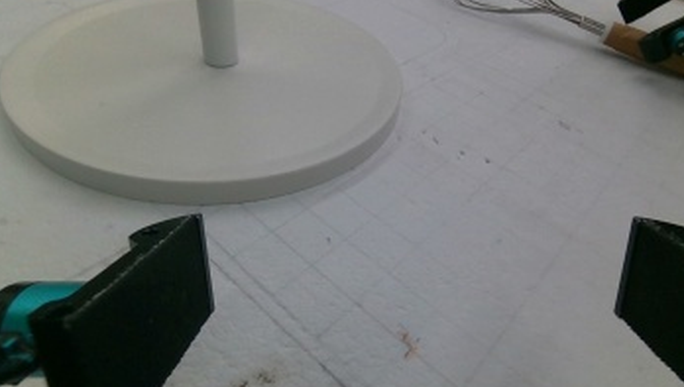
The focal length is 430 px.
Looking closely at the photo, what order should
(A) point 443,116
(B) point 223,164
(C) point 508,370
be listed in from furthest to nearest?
(A) point 443,116 > (B) point 223,164 > (C) point 508,370

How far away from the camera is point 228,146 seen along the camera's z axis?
19.9 centimetres

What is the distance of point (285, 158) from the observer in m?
0.196

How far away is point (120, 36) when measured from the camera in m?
0.261

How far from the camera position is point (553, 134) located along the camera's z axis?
10.01 inches

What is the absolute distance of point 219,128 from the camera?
8.15 inches

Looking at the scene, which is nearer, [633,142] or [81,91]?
[81,91]

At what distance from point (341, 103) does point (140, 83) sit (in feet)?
0.339

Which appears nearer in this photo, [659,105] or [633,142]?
[633,142]

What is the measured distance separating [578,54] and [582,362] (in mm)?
295

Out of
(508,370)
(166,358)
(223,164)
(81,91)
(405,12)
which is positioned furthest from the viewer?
(405,12)

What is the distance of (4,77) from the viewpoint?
0.219 meters

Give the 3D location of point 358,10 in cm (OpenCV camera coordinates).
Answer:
(1.5, -15.2, 36.1)

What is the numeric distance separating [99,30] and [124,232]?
156 mm

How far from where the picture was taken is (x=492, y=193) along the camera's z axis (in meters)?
0.208

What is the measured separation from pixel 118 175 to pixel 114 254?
0.112 feet

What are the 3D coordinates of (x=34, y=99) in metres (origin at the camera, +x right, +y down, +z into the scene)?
(-0.143, -0.044, 0.210)

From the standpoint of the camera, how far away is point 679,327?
2.89 inches

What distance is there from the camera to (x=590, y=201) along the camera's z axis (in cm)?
21.1

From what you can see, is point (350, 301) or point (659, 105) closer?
point (350, 301)

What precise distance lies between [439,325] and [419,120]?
0.132m

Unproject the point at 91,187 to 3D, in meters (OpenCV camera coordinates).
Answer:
(-0.104, -0.002, 0.185)

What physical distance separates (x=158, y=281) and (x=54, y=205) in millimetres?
130
